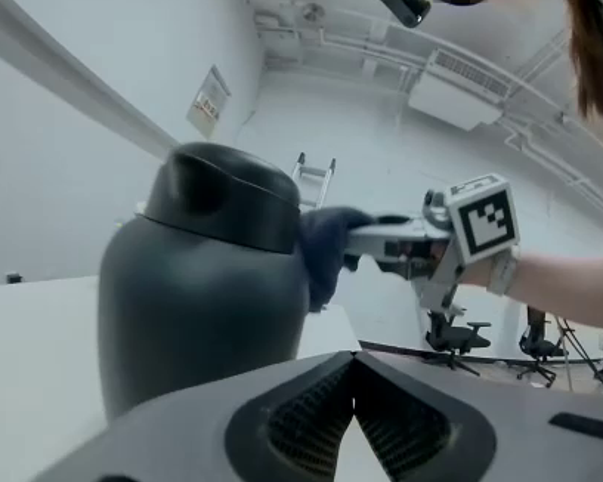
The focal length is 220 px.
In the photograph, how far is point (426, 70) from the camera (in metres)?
1.736

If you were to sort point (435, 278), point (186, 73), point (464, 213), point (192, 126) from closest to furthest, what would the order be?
point (464, 213) → point (435, 278) → point (186, 73) → point (192, 126)

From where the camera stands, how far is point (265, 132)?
2.586 metres

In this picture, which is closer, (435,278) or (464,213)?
(464,213)

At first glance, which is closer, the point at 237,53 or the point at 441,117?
the point at 237,53

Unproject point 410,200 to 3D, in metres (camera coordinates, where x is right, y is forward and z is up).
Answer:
(1.243, 2.361, 0.484)

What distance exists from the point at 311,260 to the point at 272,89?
3125 mm

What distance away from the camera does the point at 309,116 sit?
100.34 inches

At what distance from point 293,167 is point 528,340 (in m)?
3.643

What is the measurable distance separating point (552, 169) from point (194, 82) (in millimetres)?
4231

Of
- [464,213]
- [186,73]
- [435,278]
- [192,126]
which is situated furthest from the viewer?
[192,126]

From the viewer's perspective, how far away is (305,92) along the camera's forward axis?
2574 millimetres

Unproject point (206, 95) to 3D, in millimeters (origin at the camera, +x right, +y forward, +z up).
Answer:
(-904, 1814, 1293)

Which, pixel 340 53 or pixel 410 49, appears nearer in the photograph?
pixel 410 49

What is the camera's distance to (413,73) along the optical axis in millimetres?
2059

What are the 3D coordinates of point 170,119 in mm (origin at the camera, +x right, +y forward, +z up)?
(-1026, 1535, 910)

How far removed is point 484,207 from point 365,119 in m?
2.806

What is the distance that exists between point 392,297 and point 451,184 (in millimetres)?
1603

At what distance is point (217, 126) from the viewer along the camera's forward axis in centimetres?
216.7

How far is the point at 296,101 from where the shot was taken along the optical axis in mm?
2578

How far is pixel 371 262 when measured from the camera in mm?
2332

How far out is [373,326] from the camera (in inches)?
90.36

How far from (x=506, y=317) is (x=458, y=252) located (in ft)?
11.129
